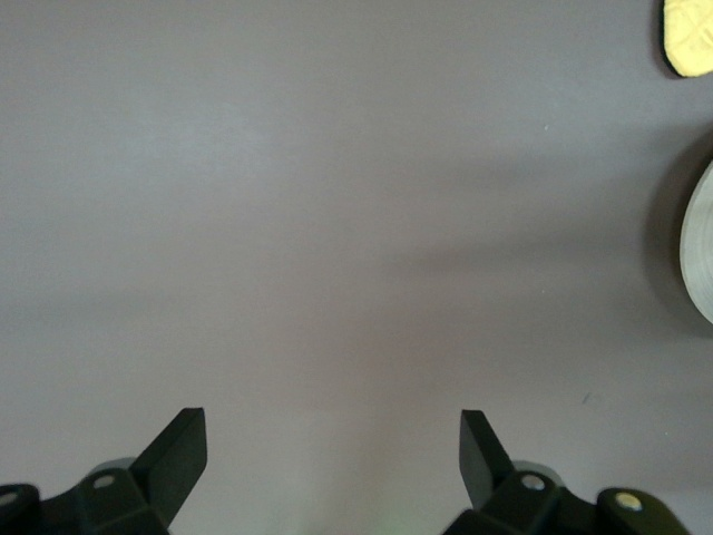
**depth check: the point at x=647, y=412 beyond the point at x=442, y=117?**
Yes

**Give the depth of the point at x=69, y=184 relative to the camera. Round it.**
I'd say 0.52 meters.

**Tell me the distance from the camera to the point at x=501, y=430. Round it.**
About 0.62 meters.

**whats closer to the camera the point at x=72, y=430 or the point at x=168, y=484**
It's the point at x=168, y=484.

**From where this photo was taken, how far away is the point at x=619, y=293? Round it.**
It's 0.57 meters away.

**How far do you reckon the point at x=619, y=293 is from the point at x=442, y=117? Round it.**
It's about 0.33 meters.

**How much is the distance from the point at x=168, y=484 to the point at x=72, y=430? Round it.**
Around 0.62 meters, point to point.

